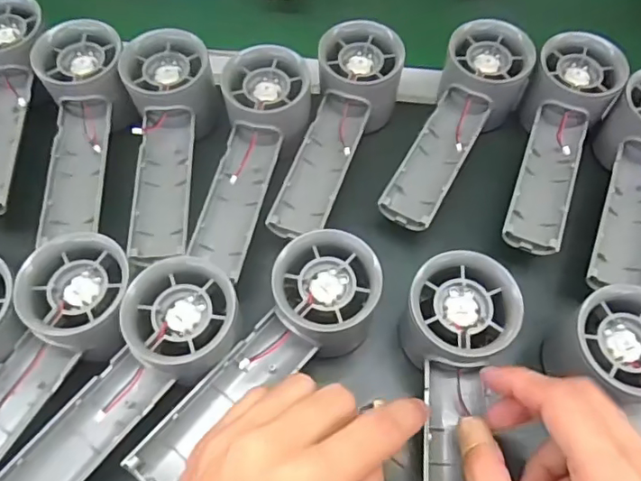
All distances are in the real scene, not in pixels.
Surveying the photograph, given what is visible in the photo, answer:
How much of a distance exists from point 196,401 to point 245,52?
0.703 ft

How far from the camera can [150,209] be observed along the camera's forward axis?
33.7 centimetres

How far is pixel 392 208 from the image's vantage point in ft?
1.09

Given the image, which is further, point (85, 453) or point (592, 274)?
point (592, 274)

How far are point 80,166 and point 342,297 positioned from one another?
0.648 ft

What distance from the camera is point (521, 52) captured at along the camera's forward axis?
35.9cm

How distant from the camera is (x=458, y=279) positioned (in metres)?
0.29

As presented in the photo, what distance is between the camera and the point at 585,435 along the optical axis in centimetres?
20.3

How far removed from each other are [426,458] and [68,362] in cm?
19.2

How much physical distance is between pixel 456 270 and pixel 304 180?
11.8 centimetres

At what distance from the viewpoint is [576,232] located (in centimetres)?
33.6

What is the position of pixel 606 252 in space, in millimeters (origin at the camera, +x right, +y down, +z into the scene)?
(177, 7, 326)

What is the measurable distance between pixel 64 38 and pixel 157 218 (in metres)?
0.14

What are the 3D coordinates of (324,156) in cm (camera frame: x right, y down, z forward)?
(0.3, -5.7, 36.0)

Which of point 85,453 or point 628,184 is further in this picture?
point 628,184

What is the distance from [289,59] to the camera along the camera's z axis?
34.9cm

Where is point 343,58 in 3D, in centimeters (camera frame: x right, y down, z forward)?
(1.6, -12.5, 36.4)

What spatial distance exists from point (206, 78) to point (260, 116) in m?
0.05

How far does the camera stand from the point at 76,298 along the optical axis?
11.39 inches

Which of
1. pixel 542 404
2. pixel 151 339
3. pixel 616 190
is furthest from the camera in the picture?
pixel 616 190

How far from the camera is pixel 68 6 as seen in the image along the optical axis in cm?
52.0

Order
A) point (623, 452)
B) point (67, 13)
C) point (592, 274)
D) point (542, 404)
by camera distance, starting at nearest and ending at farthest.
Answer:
point (623, 452) < point (542, 404) < point (592, 274) < point (67, 13)

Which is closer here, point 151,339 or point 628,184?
point 151,339
